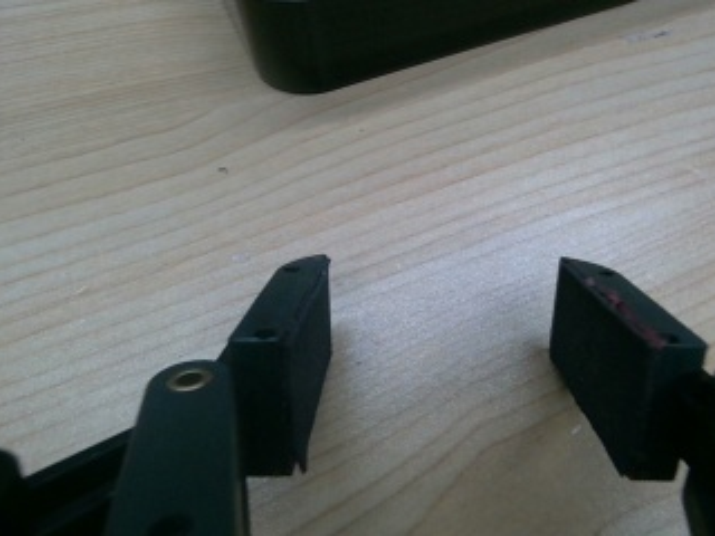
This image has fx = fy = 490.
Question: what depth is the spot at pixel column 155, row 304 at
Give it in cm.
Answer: 11.9 cm.

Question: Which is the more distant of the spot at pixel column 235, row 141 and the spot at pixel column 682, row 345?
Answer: The spot at pixel column 235, row 141.

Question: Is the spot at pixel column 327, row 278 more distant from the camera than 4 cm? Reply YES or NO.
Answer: YES.

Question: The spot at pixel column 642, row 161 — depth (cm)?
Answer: 13.2 cm.

